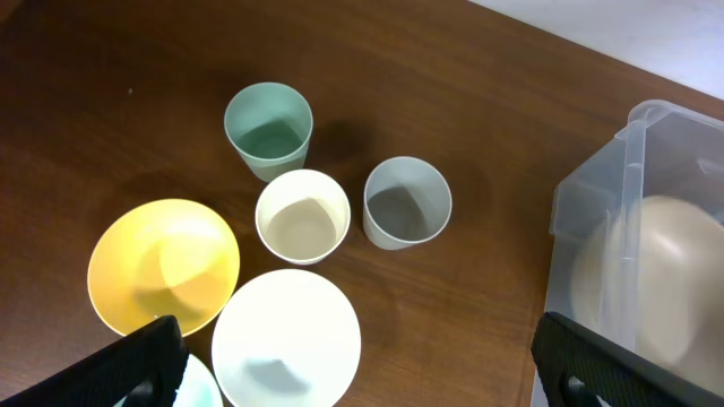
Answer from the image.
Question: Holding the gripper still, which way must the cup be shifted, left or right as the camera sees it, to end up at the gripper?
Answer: right

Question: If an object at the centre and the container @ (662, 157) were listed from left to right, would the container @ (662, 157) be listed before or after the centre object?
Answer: after

